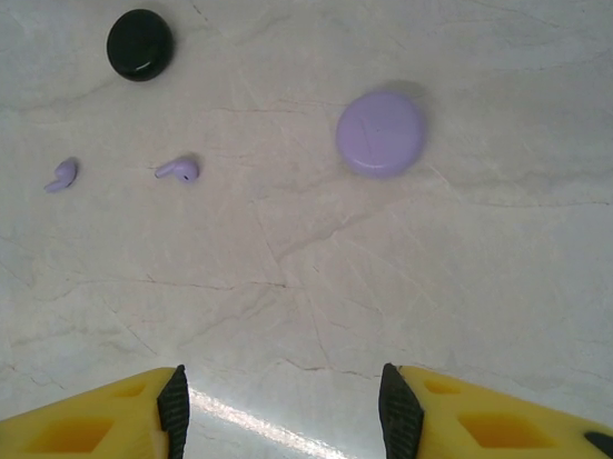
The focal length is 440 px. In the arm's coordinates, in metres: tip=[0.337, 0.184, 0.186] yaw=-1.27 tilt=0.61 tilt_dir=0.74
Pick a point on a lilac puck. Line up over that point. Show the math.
Lilac puck: pixel (382, 126)
Spot straight below the gripper: (366, 306)
Gap right in the image ≈ 0.014 m
Gap up in the image ≈ 0.102 m
Image right, in the arm's axes = (cos(yaw), sin(yaw)) = (cos(-1.27), sin(-1.27)) = (0.296, -0.955)
Image up, in the arm's axes = (-sin(yaw), cos(yaw)) = (0.955, 0.296)
Move = gap right · image right + gap up · image up = 0.014 · (0.296, -0.955) + 0.102 · (0.955, 0.296) = (0.102, 0.017) m
New position = tip + move = (0.337, 0.184) + (0.102, 0.017) = (0.439, 0.201) m
Distance to move = √(0.102² + 0.017²) = 0.103 m
Lined up before moving (within 0.02 m)? 0.103 ≥ 0.02, so no
